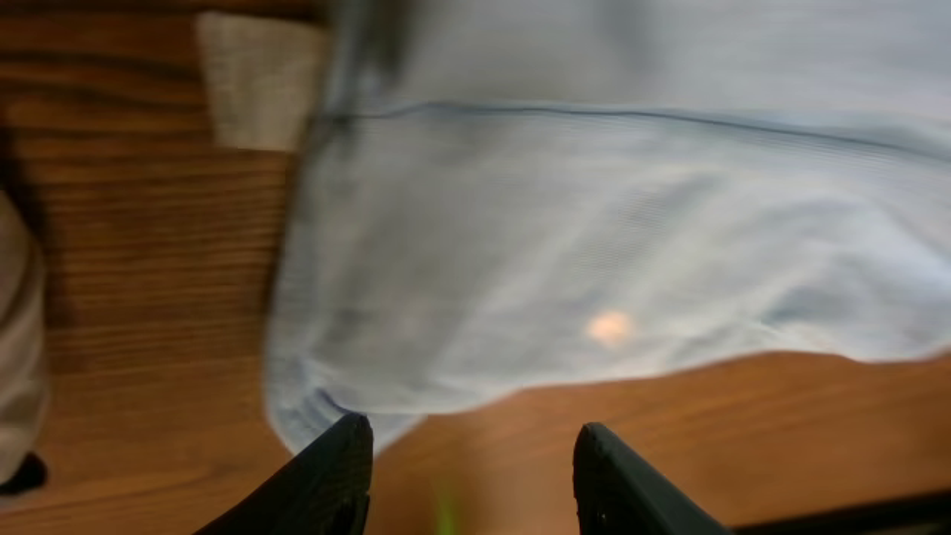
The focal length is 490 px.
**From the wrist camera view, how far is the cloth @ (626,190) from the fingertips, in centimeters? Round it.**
7 cm

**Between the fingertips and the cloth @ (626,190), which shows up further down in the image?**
The fingertips

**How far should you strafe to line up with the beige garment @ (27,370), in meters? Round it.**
Left 0.10 m

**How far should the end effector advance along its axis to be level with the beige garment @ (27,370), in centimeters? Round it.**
1 cm

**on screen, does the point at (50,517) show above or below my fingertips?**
Below

